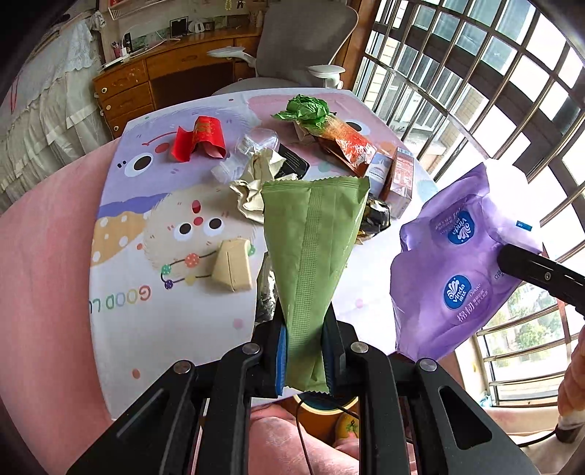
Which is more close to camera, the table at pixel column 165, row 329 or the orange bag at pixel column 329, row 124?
The table, it seems.

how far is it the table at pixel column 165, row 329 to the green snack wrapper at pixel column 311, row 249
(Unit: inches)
9.4 in or so.

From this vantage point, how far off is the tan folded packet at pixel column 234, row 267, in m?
The tan folded packet at pixel column 234, row 267 sits about 0.250 m away.

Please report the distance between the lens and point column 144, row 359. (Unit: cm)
Point column 144, row 359 sits about 20.1 cm away.

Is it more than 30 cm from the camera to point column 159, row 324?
no

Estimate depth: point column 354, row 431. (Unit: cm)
I'd say 63.7 cm.

